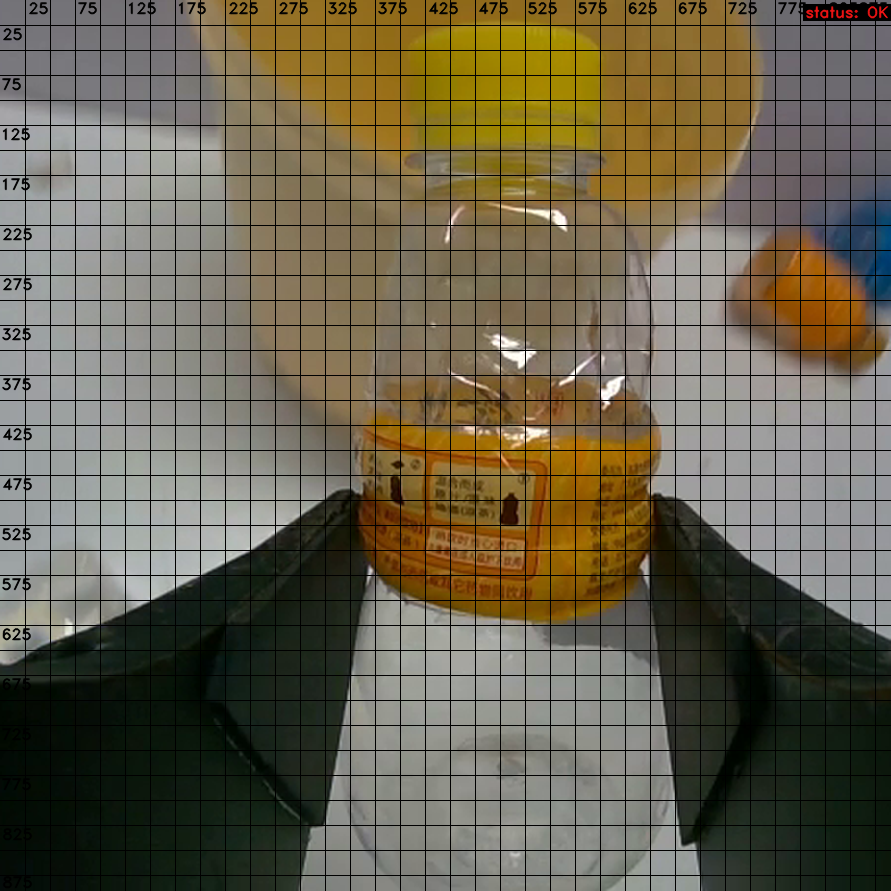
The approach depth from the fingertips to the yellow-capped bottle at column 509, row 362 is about 0.7 cm.
